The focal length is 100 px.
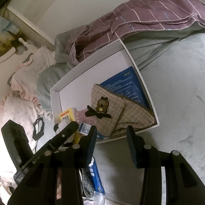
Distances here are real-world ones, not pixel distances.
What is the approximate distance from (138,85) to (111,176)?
0.20 m

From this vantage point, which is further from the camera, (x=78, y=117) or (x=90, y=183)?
(x=78, y=117)

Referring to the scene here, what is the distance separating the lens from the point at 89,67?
256mm

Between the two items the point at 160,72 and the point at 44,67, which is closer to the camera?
the point at 160,72

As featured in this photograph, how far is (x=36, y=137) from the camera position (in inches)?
18.13

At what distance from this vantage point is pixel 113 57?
0.22 meters

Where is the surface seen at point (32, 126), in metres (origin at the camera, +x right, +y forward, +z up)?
(-0.490, 0.520, -0.158)

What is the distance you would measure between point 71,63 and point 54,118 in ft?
0.60

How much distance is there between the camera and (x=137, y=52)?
0.21 m

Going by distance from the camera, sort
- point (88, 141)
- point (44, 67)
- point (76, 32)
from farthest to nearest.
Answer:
point (44, 67) → point (76, 32) → point (88, 141)

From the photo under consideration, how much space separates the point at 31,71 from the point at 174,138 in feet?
3.18

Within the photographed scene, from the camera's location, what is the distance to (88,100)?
0.25m

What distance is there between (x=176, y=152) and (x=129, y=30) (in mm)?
230

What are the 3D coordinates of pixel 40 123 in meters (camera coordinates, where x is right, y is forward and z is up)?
(-0.413, 0.534, -0.132)

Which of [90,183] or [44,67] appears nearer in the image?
[90,183]

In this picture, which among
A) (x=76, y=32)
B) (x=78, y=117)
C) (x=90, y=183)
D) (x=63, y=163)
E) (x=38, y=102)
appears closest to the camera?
(x=63, y=163)

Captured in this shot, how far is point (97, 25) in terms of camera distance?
55.9 cm

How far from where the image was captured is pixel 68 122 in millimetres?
230

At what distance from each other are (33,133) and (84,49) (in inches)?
22.73

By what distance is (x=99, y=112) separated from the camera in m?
0.17

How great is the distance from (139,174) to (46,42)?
1359mm

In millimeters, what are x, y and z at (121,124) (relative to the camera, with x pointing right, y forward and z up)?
(31, 148, -34)

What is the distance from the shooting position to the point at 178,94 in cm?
14.6
